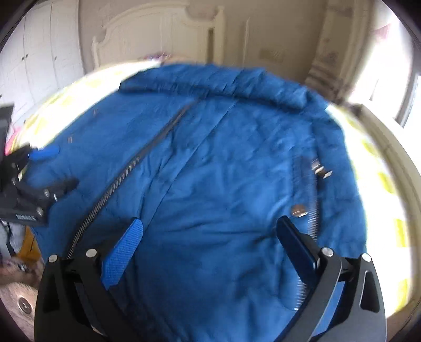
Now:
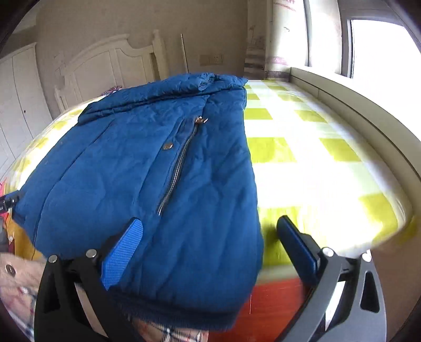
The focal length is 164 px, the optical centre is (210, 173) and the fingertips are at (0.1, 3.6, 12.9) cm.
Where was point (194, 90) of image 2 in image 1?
[295, 108]
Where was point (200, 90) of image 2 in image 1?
[300, 111]
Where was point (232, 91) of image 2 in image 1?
[336, 130]
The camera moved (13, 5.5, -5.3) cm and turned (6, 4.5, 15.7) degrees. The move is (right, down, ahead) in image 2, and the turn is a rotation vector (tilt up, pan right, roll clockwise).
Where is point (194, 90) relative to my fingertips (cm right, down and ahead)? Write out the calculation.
Same point in image 1: (295, 108)
Lens distortion: too large to triangulate
Estimated depth ≈ 30.0 cm
Right of the camera ≈ -3.3 cm
Down from the camera ≈ -16.9 cm
Offset = (right, down, depth) - fingertips = (-3.3, -16.9, 30.0) - (0.1, 3.6, 12.9) = (-3.4, -20.5, 17.1) cm
If I closed now, would that point be between the fingertips? no
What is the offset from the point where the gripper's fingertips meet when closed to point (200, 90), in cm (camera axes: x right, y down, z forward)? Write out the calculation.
Same point in image 1: (300, 111)
Lens distortion: too large to triangulate
Estimated depth ≈ 30.2 cm
Right of the camera ≈ -1.9 cm
Down from the camera ≈ -16.8 cm
Offset = (right, down, depth) - fingertips = (-1.9, -16.8, 30.2) - (0.1, 3.6, 12.9) = (-2.0, -20.4, 17.3) cm
If I closed now, would that point be between the fingertips? no
